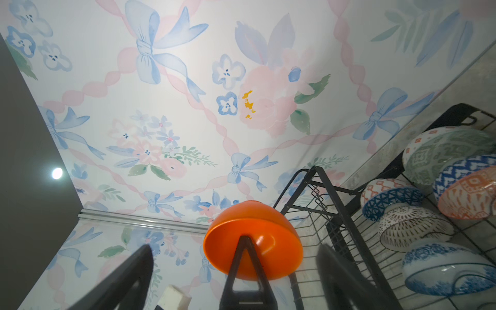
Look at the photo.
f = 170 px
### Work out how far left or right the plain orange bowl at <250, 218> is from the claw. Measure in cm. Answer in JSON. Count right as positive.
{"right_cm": 1.9}

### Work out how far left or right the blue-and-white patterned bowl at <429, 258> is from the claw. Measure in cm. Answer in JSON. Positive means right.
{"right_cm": 31.1}

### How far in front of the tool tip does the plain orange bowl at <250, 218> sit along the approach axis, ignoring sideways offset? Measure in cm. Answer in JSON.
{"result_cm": 7.9}

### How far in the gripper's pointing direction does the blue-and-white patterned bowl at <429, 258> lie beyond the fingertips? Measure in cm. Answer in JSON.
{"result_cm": 11.1}

